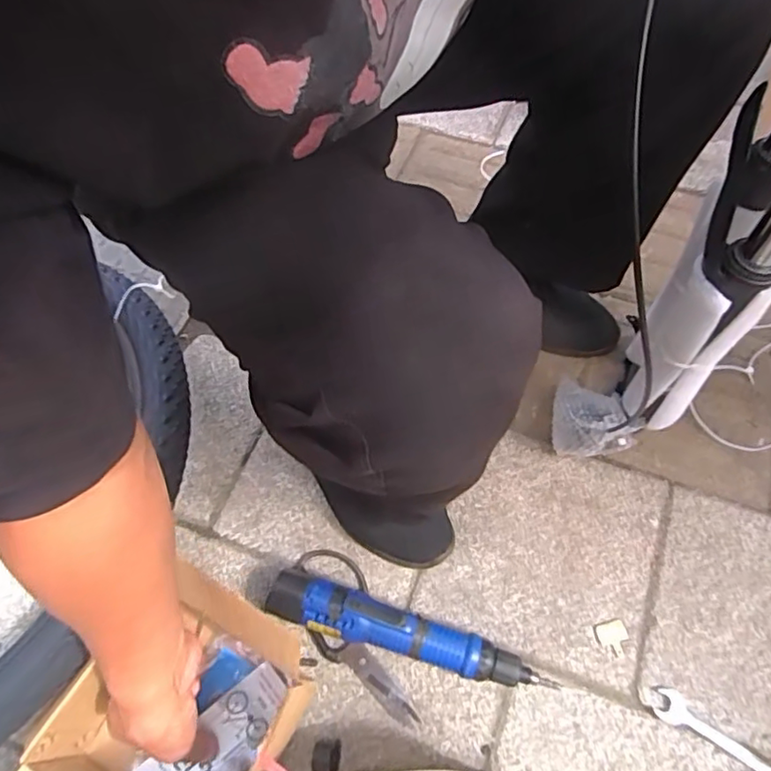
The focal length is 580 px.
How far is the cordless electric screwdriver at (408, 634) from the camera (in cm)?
60.8
